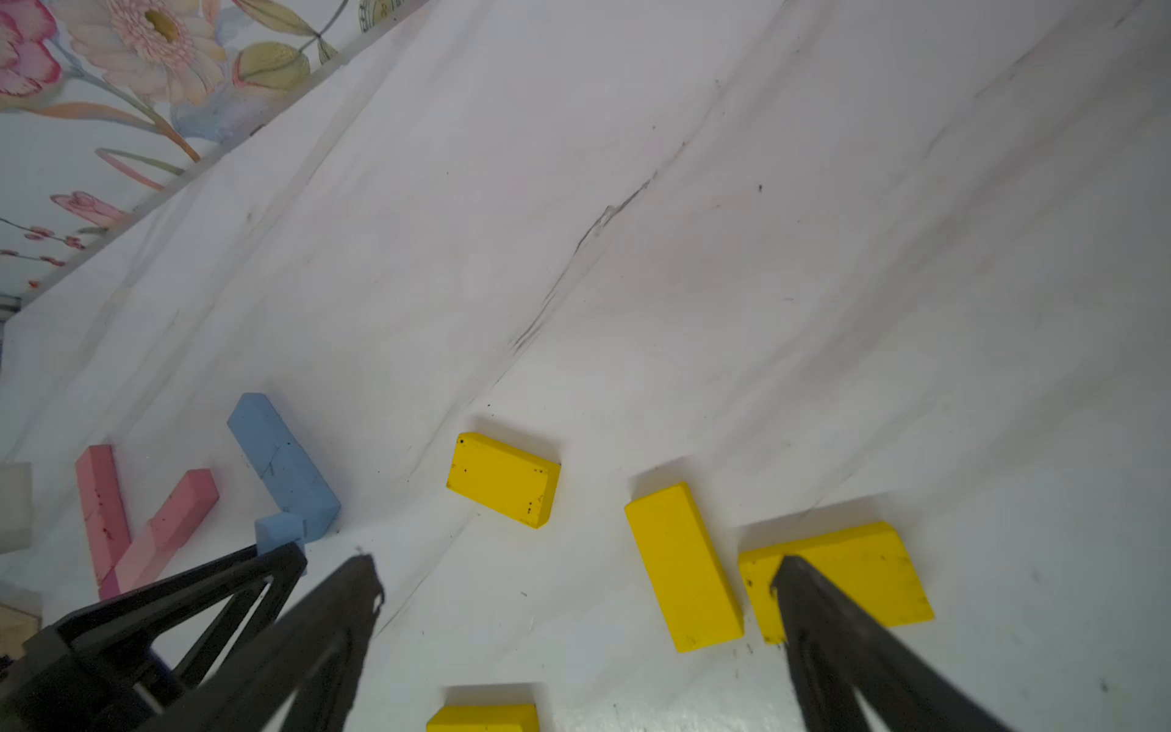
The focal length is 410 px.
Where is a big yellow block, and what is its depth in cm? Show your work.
Pixel: (506, 479)
Endpoints: (491, 508), (514, 448)
Span in pixels = sqrt((514 - 491)**2 + (508 - 448)**2) = 64 px
True span ~ 3.3 cm
Distance from the camera = focal length * true span / span in pixels = 410 * 3.3 / 64 = 21.1 cm
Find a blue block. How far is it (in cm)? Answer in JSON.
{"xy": [278, 459], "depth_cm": 28.9}
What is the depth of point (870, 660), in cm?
6.7
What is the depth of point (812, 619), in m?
0.082
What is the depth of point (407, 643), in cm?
24.8
